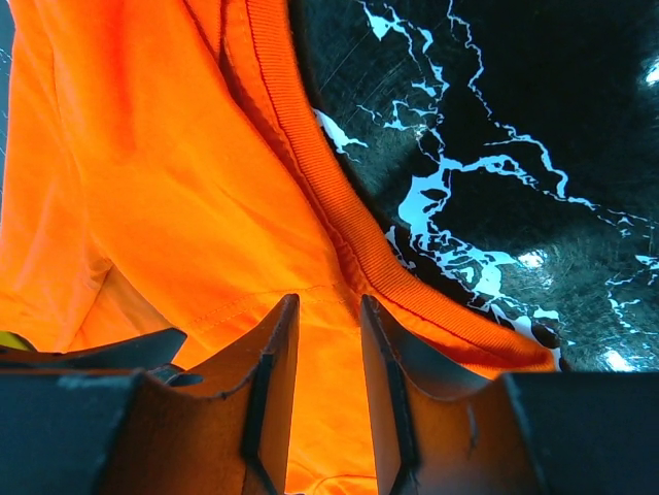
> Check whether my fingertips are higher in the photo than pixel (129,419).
yes
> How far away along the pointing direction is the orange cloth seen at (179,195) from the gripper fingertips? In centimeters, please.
6.0 cm
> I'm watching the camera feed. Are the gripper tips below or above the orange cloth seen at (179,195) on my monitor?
below
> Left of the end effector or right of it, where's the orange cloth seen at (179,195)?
left
